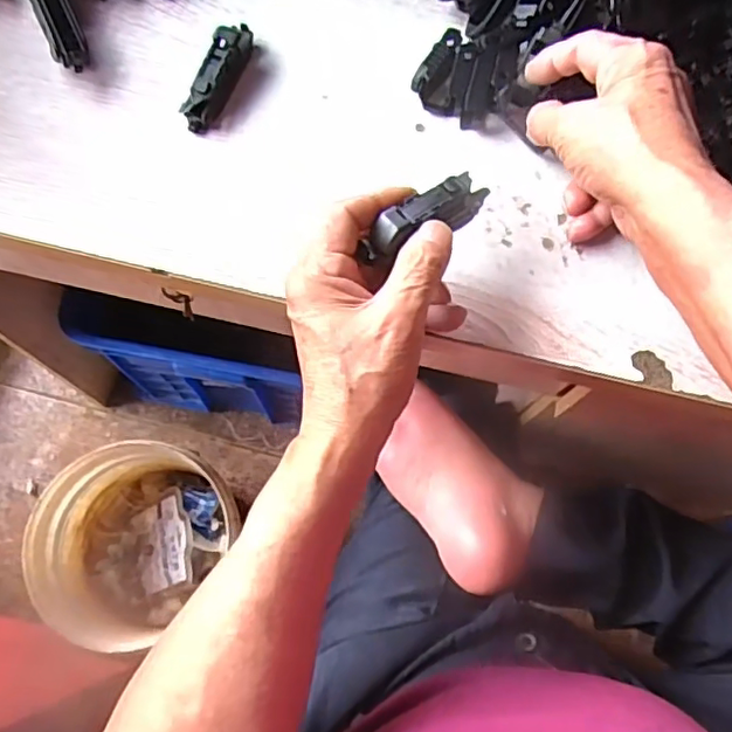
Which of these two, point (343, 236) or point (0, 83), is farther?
point (0, 83)

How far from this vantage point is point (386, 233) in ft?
1.109

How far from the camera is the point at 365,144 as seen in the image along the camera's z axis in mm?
426

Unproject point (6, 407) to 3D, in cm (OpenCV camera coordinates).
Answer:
(-61.4, 7.1, 111.9)

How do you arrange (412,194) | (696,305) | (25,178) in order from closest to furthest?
(696,305)
(412,194)
(25,178)

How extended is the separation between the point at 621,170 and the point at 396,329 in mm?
137

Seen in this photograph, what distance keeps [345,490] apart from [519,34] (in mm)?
310

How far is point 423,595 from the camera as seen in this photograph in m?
0.506

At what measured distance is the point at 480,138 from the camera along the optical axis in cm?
42.8

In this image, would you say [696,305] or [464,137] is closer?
[696,305]

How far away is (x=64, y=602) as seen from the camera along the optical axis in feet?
2.975

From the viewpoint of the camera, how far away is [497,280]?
39.7cm

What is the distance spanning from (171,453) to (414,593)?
0.487m

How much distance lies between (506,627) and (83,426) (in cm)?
88.3

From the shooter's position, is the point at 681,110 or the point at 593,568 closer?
the point at 681,110

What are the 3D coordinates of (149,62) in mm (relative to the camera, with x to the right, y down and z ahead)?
(-143, -200, 433)

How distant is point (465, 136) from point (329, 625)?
37.4 centimetres

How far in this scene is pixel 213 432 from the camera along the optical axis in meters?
1.125

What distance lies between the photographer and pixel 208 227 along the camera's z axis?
1.329ft

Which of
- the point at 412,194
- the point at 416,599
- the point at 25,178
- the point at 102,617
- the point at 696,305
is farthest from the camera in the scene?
the point at 102,617

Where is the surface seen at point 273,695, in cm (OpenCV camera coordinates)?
(-4.6, 16.4, 32.7)

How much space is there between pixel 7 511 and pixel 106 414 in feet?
0.726

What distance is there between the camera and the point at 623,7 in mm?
401
